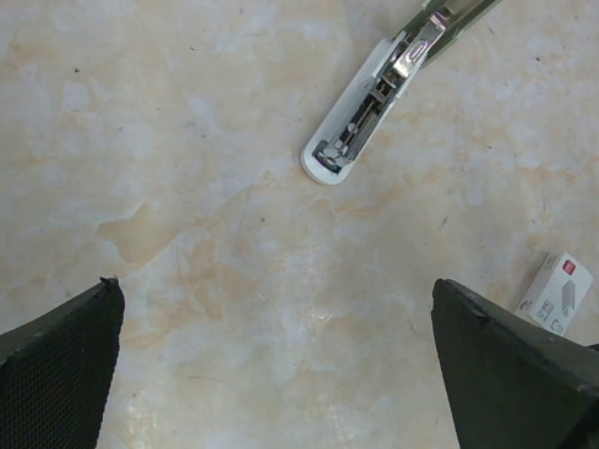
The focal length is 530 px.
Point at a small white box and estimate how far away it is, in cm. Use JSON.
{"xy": [562, 280], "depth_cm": 34.7}
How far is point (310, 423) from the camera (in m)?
0.300
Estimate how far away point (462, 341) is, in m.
0.125
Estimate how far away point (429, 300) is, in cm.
33.2
